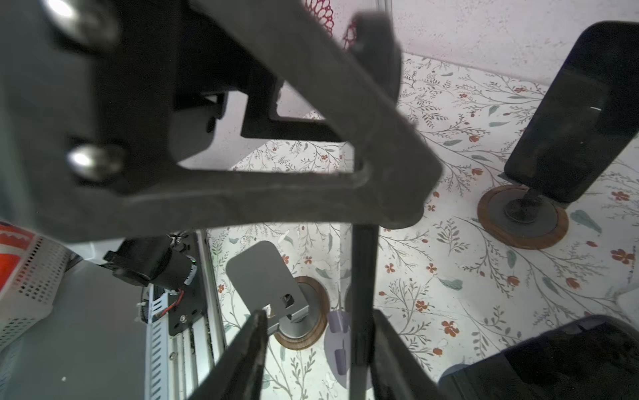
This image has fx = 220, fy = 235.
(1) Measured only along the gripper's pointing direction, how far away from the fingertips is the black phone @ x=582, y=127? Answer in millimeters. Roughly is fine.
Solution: 151 millimeters along the approach axis.
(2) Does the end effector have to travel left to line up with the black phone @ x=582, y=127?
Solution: no
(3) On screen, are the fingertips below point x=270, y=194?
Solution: Yes.
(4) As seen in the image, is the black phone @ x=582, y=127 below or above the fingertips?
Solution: The black phone @ x=582, y=127 appears above the fingertips in the image.
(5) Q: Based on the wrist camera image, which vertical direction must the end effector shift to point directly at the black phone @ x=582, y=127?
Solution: Should be up.
